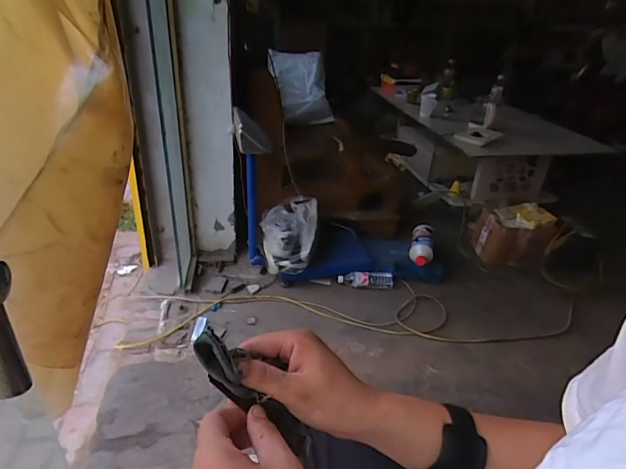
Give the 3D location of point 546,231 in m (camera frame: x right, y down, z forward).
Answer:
(1.092, -0.011, 2.034)

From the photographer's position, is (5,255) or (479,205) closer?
(5,255)

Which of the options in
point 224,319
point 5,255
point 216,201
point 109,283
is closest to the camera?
point 5,255

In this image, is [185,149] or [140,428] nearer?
[140,428]

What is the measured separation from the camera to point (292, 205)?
1861mm

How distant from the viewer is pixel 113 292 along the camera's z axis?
1962 millimetres

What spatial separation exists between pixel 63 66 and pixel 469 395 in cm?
141.2

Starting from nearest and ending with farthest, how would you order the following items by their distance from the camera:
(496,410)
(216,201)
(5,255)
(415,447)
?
1. (415,447)
2. (5,255)
3. (496,410)
4. (216,201)

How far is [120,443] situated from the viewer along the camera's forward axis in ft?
3.769

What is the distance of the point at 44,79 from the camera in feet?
2.148

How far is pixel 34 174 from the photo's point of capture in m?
0.699

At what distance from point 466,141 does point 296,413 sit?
2146mm

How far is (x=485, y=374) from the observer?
1.472 meters

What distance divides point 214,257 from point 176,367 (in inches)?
24.57

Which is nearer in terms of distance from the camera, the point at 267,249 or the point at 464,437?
the point at 464,437

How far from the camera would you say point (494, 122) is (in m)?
2.421

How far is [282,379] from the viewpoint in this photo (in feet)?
1.086

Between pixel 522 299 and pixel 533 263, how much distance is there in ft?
0.827

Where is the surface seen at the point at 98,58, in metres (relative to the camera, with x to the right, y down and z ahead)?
(-0.347, -0.285, 0.660)

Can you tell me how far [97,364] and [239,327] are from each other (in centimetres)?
57.0

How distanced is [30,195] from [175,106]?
0.850m

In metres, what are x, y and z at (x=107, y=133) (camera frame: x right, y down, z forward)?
(-0.375, -0.184, 0.743)

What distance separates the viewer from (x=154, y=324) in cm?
159.6
